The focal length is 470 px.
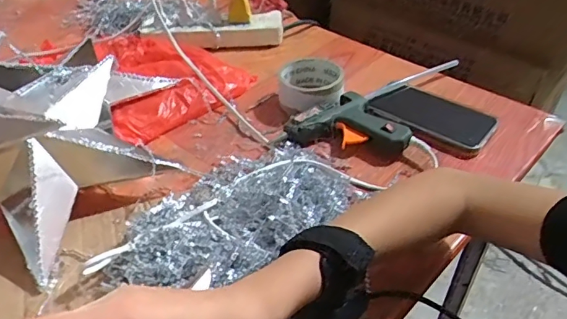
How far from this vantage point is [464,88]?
2.132 ft

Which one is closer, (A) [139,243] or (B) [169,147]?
(A) [139,243]

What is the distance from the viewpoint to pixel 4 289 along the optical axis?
1.362 feet

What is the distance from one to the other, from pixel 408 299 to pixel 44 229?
1.066 ft

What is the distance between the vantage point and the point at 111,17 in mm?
860

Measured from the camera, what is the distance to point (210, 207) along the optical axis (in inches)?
17.93

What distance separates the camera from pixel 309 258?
304 mm

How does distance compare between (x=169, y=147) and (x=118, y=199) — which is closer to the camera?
(x=118, y=199)

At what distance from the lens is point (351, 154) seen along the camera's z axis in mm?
544

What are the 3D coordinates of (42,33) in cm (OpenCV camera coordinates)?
(-43.2, -22.6, 84.9)

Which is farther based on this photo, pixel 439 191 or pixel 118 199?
pixel 118 199

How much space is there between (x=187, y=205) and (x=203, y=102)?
0.202 m

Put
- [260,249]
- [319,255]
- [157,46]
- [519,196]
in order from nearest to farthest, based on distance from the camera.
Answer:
1. [319,255]
2. [519,196]
3. [260,249]
4. [157,46]

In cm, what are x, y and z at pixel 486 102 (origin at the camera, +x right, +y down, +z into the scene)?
(26.5, -7.5, 61.7)

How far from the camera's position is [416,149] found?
54.2cm

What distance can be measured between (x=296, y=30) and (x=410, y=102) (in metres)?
0.269

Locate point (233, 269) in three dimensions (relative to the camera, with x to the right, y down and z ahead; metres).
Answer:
(-0.041, 0.090, 0.385)

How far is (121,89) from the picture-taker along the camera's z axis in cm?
60.2

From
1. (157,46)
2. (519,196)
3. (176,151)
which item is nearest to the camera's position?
(519,196)

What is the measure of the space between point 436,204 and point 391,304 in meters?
0.091

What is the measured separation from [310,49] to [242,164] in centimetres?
34.0

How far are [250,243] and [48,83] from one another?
1.038 feet

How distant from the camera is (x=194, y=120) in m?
0.614
